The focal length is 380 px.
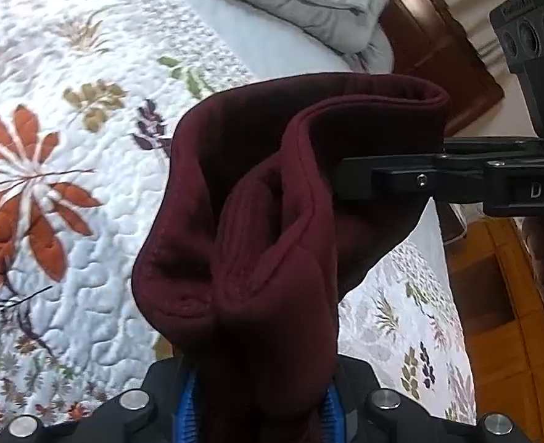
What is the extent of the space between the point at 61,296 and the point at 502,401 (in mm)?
1917

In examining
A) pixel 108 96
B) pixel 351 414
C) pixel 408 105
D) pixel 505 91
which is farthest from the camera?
pixel 505 91

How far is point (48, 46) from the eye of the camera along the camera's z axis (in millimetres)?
315

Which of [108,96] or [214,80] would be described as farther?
[214,80]

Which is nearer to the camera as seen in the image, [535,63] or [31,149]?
[535,63]

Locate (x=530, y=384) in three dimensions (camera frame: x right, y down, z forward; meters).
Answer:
(1.241, 0.762, 1.373)

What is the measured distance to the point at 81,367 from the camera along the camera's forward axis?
0.220 meters

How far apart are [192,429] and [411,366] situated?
0.609 meters

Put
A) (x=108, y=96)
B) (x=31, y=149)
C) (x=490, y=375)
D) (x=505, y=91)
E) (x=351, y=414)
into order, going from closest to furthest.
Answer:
(x=351, y=414) → (x=31, y=149) → (x=108, y=96) → (x=490, y=375) → (x=505, y=91)

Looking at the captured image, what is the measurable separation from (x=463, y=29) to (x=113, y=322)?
6.847ft

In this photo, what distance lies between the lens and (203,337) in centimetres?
8.4

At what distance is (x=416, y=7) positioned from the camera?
1.619m

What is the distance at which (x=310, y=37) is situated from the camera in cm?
117.4

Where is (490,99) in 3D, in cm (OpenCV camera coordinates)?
(123.5, -68.8, 180.7)

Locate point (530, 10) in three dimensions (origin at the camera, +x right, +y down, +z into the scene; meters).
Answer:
(0.127, -0.104, 0.132)

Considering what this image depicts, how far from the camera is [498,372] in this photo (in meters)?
1.557

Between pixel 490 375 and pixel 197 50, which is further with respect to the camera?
pixel 490 375

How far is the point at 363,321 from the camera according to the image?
540 mm

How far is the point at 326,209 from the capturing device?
3.89 inches

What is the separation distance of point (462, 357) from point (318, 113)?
3.005 ft

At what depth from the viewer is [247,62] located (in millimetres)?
731

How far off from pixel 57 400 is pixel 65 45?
1.148ft

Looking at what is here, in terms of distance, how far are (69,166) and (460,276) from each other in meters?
2.413
